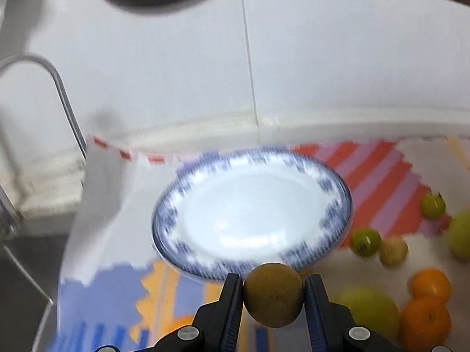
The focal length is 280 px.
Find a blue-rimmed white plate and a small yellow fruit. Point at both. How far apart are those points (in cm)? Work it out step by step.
Blue-rimmed white plate: at (239, 211), depth ~ 30.4 cm
Small yellow fruit: at (392, 252), depth ~ 22.2 cm
Gap in the image plane ~ 14.4 cm
Depth gap = 30.4 - 22.2 = 8.2 cm
Total distance = sqrt(gap in the image plane**2 + depth gap**2) = sqrt(14.4**2 + 8.2**2) = 16.6 cm
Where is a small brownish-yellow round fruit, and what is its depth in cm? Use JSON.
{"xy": [272, 286], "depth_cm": 11.1}
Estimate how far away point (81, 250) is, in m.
0.276
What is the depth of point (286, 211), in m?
0.298
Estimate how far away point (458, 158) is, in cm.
36.1
